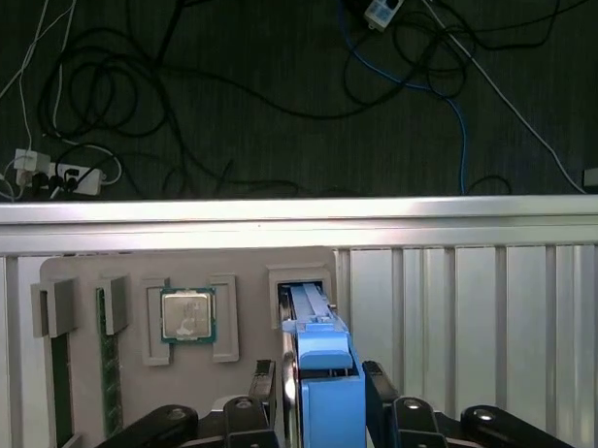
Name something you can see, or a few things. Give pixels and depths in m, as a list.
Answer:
- upright disk (326, 404): 0.118 m
- grey tray (132, 268): 0.268 m

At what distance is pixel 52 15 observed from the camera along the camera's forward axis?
1062mm

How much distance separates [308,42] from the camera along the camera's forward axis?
108.3cm

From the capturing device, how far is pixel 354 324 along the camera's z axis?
283 mm

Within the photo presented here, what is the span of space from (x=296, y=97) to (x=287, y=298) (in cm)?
94.5

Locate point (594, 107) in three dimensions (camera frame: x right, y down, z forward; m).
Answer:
(0.869, -0.344, 1.126)

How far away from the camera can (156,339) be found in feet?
0.854

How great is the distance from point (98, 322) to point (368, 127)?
38.32 inches

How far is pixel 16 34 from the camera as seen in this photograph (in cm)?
106.3

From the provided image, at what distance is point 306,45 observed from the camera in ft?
3.553

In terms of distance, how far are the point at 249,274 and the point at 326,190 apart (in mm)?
838

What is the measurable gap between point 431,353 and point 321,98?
0.921 m

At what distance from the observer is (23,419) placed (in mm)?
270

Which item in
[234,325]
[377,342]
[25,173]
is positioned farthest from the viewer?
[25,173]

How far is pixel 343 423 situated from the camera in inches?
4.66

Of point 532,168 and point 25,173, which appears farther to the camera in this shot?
point 532,168

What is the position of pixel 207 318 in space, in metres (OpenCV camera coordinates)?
(-0.062, 0.064, 0.258)

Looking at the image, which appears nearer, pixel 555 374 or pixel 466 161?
pixel 555 374
